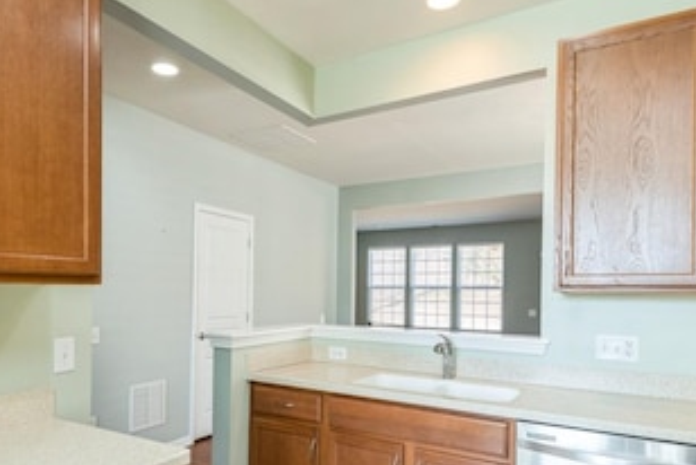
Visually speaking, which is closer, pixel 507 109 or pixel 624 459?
pixel 624 459

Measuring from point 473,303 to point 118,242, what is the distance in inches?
253

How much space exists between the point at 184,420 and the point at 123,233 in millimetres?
1612

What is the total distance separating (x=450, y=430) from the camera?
2.13m

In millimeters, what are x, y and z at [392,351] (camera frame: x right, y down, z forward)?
(222, 663, 2900)

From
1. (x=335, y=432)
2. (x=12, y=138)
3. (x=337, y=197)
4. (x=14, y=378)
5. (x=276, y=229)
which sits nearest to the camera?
(x=12, y=138)

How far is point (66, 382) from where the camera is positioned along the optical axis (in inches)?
70.2

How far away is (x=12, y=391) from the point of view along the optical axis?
5.27 ft

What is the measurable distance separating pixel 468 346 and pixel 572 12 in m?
1.58

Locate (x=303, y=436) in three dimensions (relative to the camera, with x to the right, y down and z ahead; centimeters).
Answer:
(-22, 98, 244)

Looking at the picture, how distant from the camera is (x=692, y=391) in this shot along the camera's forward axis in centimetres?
226

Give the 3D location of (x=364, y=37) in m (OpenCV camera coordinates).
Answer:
(0.06, -0.97, 2.93)

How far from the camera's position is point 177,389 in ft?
13.5

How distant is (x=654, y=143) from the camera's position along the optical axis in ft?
7.28

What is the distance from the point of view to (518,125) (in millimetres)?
4524

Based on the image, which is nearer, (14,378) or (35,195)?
(35,195)

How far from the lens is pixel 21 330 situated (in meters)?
1.66

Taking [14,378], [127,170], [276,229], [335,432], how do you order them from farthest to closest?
[276,229]
[127,170]
[335,432]
[14,378]

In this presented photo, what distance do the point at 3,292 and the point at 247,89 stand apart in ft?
5.24

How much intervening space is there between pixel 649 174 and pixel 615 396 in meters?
0.92

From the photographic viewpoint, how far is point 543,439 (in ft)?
6.48

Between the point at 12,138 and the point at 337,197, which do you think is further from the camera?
the point at 337,197

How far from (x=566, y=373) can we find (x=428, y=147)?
2.95 m
